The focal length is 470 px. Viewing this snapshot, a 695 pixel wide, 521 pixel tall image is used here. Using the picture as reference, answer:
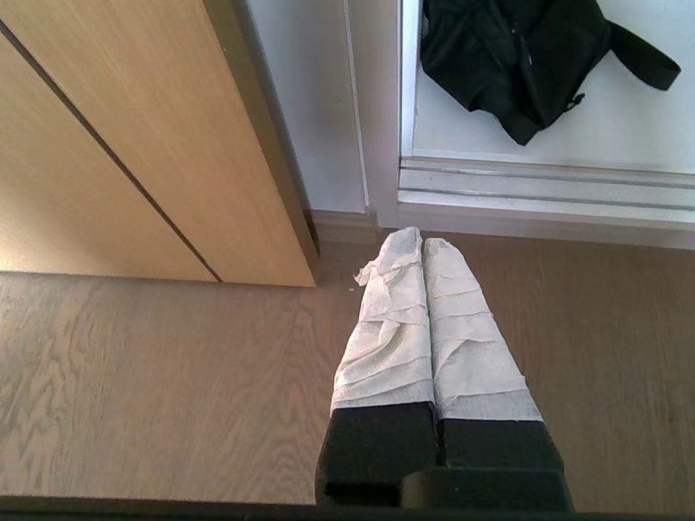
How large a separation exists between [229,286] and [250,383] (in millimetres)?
162

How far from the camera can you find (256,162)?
0.449 meters

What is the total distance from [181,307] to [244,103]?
0.458 meters

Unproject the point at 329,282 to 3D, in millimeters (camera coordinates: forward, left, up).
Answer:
(754, 28, -36)

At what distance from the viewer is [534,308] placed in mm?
707

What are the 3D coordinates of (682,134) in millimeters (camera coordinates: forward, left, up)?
(734, -549, 206)

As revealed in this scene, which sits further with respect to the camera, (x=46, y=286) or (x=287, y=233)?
(x=46, y=286)

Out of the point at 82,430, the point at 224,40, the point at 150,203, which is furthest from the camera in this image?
the point at 82,430

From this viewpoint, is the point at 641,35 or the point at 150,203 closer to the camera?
the point at 150,203

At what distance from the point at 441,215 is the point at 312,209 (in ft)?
0.677

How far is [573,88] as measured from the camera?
29.48 inches

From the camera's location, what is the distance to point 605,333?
681 millimetres

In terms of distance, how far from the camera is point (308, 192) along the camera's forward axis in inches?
27.07

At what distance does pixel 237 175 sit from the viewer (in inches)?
18.58

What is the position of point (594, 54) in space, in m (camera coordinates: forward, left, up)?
(0.782, -0.425, 0.354)

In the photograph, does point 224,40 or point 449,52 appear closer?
point 224,40

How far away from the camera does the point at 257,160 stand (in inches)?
17.59

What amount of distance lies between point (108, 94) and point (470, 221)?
54.0cm

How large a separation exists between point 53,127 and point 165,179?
10.3 cm

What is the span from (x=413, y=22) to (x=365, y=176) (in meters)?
0.203

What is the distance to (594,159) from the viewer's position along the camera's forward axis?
0.731m

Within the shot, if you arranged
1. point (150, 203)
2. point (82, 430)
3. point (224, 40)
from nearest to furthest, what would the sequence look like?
point (224, 40), point (150, 203), point (82, 430)

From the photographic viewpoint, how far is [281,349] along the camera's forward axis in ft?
2.341
